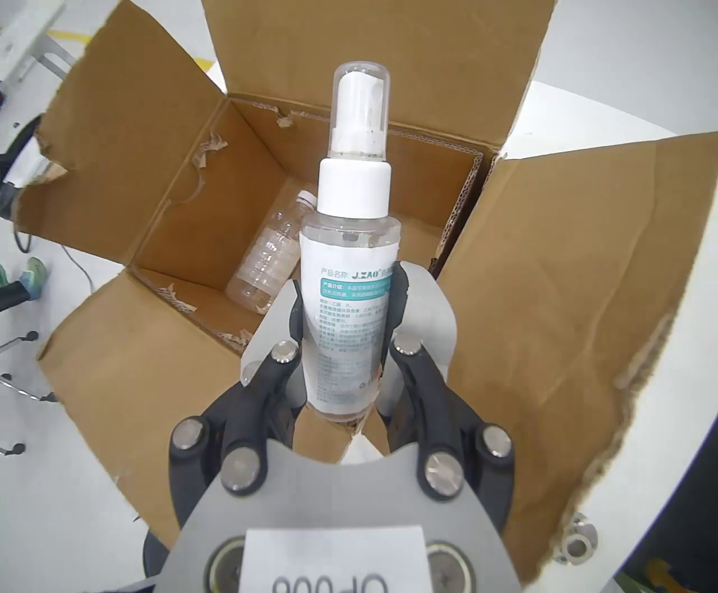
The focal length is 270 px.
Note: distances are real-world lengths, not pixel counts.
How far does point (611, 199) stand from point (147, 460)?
13.66 inches

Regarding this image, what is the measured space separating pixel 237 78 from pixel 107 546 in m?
1.801

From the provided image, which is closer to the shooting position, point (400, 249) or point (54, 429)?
point (400, 249)

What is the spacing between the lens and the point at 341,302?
0.331 ft

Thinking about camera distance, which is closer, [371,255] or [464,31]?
[371,255]

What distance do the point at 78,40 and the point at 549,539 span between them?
4.266m

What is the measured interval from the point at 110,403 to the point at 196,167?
10.20 inches

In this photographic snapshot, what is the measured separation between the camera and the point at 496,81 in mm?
167

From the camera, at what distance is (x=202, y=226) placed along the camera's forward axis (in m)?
0.350

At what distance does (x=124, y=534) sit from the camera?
1.038 m

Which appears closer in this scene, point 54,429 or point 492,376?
point 492,376

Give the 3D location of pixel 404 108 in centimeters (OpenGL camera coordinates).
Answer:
(4.5, 14.6, -21.3)

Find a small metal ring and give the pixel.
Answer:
[579,541]

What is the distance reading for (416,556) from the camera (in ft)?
0.160

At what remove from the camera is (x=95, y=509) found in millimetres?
1101

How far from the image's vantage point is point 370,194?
9.2 centimetres

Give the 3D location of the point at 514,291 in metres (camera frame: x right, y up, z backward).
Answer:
(0.100, -0.002, -0.159)

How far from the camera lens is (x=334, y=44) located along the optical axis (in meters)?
0.206

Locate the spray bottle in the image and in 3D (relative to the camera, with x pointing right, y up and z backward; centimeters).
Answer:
[350,247], at (0.1, 1.4, -9.3)
